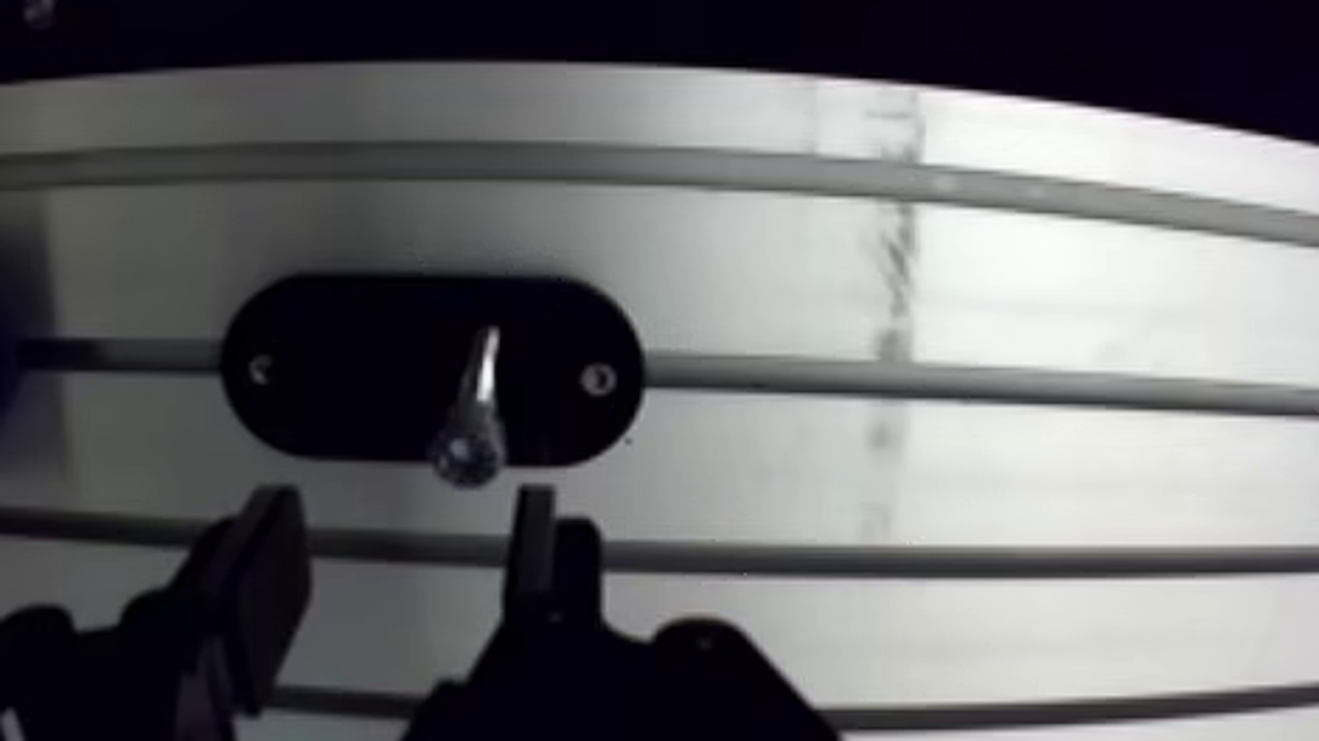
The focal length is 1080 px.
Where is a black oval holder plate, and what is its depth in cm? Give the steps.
Location: (346, 349)
Edges: (220, 365), (643, 375)
Size in pixels = √((643 - 220)² + (375 - 365)²) = 423 px
Physical size ≈ 10.4 cm
Distance from the camera = focal length · physical size / size in pixels = 1080 · 10.4 / 423 = 26.6 cm
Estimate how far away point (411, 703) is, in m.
0.30
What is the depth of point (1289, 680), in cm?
29.2
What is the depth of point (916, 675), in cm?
29.0
